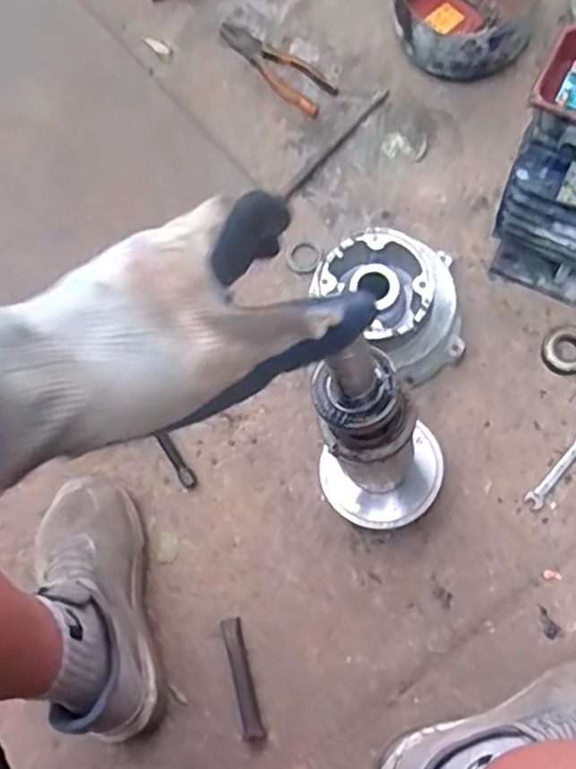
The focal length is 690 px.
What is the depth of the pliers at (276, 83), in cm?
95.3
